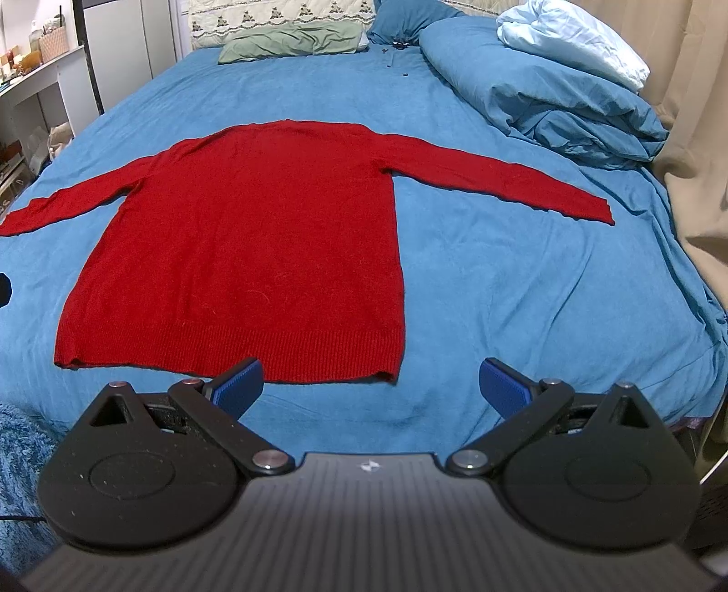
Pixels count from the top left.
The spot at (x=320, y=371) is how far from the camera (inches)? 12.2
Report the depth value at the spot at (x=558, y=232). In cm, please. 46.6
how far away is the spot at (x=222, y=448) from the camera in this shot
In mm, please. 63
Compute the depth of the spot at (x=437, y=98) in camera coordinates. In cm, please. 86.1
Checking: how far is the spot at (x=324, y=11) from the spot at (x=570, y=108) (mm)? 1359
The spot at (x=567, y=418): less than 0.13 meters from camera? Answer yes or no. Yes.
